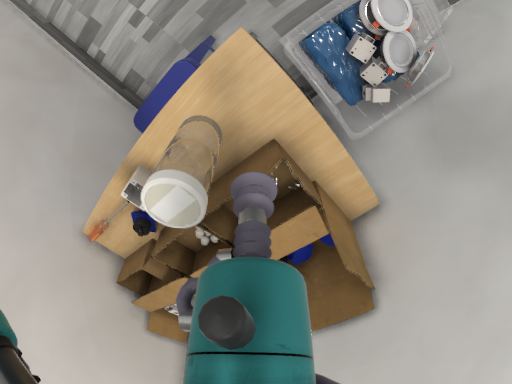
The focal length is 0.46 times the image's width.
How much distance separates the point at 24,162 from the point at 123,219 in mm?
392

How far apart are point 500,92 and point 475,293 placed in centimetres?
46.1

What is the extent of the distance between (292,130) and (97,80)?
1.00m

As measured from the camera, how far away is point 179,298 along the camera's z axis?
0.08 metres

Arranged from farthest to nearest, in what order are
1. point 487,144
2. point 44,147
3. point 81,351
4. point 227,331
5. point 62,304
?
point 44,147, point 62,304, point 81,351, point 487,144, point 227,331

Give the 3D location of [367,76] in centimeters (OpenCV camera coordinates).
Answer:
(28.3, -29.3, 50.3)

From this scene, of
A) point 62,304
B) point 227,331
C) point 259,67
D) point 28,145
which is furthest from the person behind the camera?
point 28,145

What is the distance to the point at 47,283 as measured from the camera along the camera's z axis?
1.212 ft

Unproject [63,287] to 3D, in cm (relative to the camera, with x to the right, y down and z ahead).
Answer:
(-46.1, 22.9, 39.9)

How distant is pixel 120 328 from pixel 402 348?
2.003 ft

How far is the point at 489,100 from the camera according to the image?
1.045 ft

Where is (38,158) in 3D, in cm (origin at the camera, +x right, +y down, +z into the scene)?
(-64.0, -9.9, 48.0)

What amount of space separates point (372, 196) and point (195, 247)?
0.39 m

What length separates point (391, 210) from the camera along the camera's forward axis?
0.41m

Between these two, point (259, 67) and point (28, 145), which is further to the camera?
point (28, 145)

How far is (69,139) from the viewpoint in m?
0.60

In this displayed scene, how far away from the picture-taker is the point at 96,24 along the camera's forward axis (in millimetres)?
727

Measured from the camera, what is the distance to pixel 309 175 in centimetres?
38.7

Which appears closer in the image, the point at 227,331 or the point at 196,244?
the point at 227,331

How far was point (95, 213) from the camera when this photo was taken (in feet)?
1.49

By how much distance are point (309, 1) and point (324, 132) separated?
80.5cm

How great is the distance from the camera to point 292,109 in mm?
312

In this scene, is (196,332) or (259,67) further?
(259,67)
